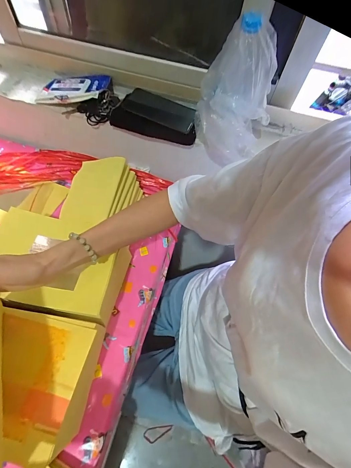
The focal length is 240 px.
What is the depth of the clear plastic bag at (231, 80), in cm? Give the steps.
Endpoints: (254, 12), (221, 167)
Physical size: about 30.2 cm
Size in pixels = sqrt((254 - 221)^2 + (167 - 12)^2) = 158 px
Distance from the camera = focal length * physical size / size in pixels = 240 * 30.2 / 158 = 45.9 cm
